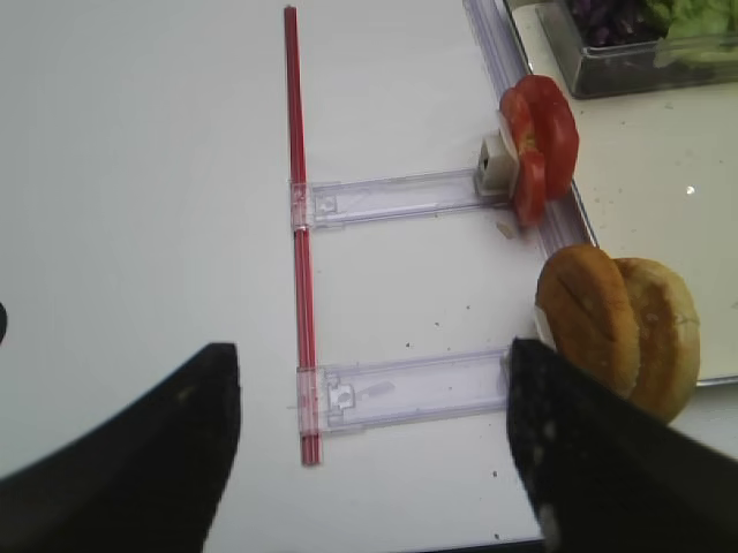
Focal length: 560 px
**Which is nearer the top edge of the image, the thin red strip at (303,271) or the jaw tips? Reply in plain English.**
The thin red strip at (303,271) is nearer the top of the image than the jaw tips.

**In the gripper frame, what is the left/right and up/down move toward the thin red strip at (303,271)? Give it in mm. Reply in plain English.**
The sideways and vertical offset from the gripper's axis to the thin red strip at (303,271) is 43 mm to the left and 80 mm down.

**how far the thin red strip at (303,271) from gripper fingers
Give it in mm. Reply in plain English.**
The Euclidean distance from the gripper fingertips to the thin red strip at (303,271) is 257 mm.

